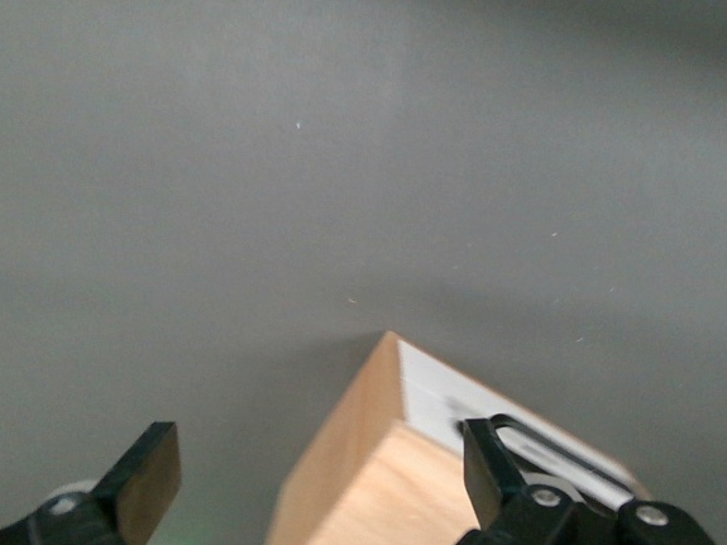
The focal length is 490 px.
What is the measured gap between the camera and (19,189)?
55.1cm

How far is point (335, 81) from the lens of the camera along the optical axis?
518 millimetres

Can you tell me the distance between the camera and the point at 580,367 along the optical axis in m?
0.586

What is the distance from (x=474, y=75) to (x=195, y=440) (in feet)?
1.800

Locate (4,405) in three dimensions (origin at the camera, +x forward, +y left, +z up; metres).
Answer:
(0.617, 0.462, -0.171)

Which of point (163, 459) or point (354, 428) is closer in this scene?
point (163, 459)

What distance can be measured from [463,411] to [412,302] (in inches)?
5.71

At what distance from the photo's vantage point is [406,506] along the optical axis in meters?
0.387

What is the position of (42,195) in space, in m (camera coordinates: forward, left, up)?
(0.552, 0.371, 0.089)

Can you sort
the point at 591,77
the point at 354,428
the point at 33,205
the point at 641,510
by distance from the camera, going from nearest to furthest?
the point at 641,510 < the point at 354,428 < the point at 591,77 < the point at 33,205

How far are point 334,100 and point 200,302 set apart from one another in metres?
0.280

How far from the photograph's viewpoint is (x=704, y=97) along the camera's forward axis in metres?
0.514

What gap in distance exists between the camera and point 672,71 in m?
0.509

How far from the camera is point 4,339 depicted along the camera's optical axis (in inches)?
23.46

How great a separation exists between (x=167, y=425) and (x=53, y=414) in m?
0.599

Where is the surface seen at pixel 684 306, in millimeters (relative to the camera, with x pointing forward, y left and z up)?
(567, -369, -39)

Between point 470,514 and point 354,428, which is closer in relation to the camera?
point 470,514

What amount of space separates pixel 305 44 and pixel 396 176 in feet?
0.551

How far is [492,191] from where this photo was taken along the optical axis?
54.1cm

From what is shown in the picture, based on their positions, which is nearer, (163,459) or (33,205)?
(163,459)

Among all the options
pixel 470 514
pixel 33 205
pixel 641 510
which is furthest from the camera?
pixel 33 205

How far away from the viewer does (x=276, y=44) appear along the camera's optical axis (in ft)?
1.674

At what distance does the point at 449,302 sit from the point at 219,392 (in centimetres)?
30.3
